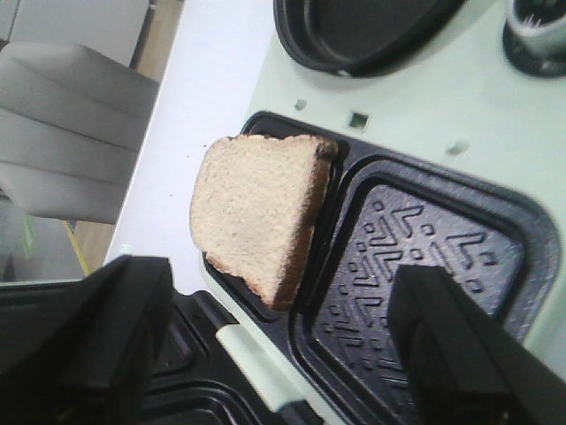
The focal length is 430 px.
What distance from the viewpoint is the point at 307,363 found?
10.26 inches

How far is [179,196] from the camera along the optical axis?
0.557 metres

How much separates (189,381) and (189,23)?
0.536 metres

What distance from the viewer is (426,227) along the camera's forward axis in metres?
0.222

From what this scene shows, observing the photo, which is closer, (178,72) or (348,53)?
(348,53)

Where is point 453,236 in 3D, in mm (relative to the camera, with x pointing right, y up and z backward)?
(81, -21, -209)

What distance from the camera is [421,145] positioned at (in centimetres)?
22.9

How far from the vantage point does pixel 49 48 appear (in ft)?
3.807

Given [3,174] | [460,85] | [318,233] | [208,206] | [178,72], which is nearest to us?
[460,85]

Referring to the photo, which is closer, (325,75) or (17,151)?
(325,75)

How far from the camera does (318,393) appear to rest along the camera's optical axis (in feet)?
0.812

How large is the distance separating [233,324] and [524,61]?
0.783 feet

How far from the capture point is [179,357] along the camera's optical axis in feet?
0.894

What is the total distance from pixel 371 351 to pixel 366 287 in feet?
0.111

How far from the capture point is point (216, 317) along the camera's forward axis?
316 millimetres

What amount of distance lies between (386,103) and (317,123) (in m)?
0.056

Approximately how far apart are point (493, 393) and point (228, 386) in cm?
21.6

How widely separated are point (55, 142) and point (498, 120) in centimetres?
135.1

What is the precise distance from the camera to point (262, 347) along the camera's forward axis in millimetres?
288

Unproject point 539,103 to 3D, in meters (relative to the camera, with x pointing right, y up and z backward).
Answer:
(0.110, 0.038, -0.188)

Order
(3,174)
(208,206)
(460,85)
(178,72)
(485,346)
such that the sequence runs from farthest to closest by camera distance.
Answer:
(3,174)
(178,72)
(208,206)
(460,85)
(485,346)

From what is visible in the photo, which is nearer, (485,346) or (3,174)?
(485,346)

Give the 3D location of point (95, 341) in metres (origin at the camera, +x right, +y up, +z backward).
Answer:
(-0.033, -0.026, -0.077)
